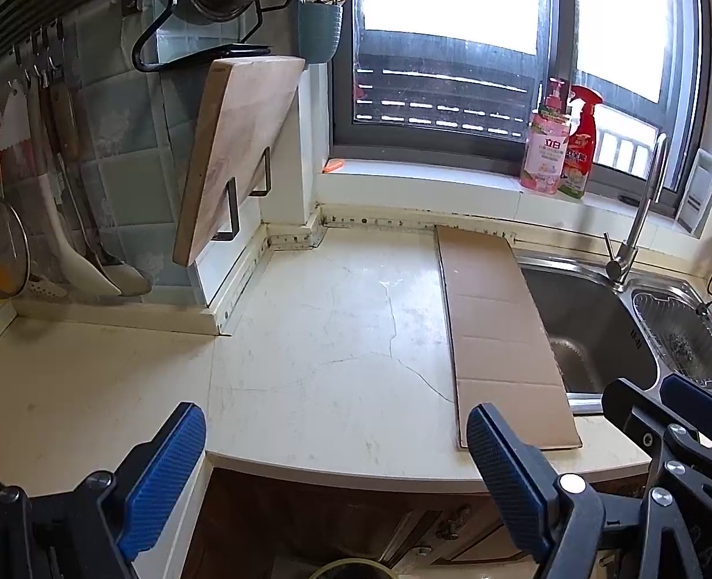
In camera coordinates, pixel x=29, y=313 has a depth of 0.496 metres.
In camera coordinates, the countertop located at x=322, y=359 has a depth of 0.465 metres.
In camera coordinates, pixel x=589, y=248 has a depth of 0.755 metres.
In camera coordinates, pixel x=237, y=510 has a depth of 0.512 metres.
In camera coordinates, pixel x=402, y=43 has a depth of 0.700 metres.
